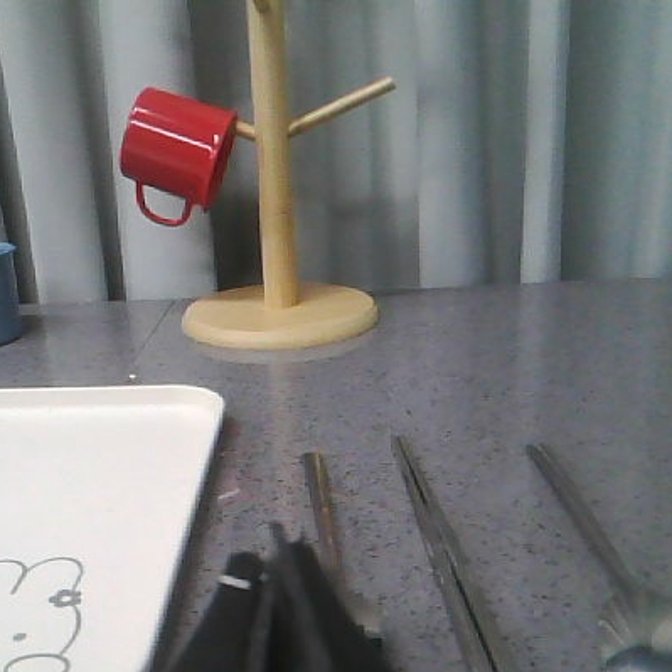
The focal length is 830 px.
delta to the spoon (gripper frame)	Right: 11.9 centimetres, then down: 9.6 centimetres, then forward: 12.5 centimetres
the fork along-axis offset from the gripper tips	20.3 centimetres
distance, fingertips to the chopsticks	20.6 centimetres
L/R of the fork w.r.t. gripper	Right
